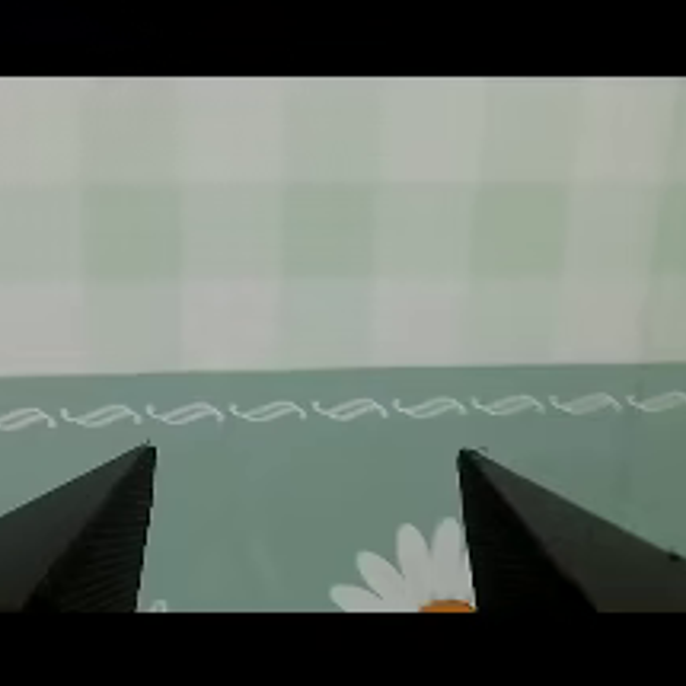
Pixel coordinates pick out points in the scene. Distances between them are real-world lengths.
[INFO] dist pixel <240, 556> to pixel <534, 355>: 15.4 cm.
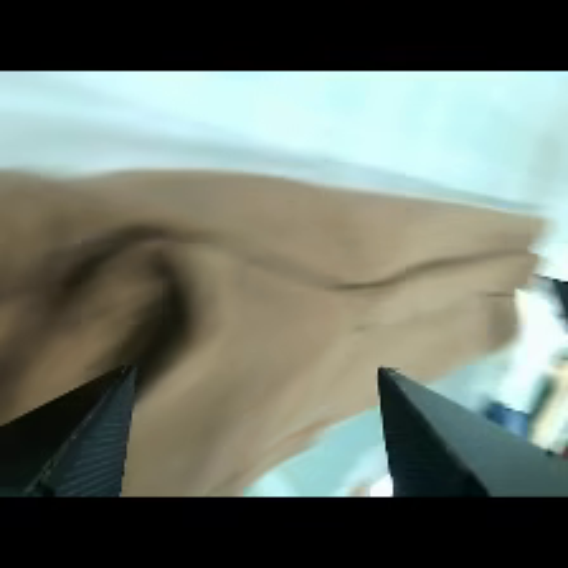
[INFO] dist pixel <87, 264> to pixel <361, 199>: 17.2 cm.
